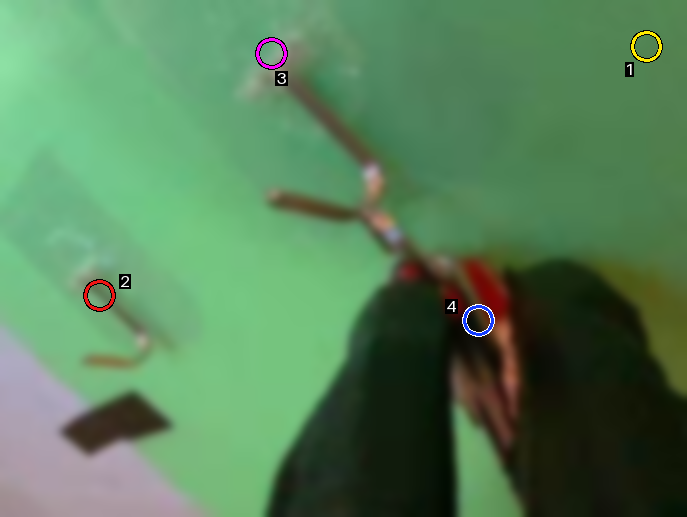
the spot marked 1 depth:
3 inches
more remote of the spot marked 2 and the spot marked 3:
the spot marked 2
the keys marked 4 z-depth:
4 inches
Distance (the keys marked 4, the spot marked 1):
2 inches
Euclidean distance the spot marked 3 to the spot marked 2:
4 inches
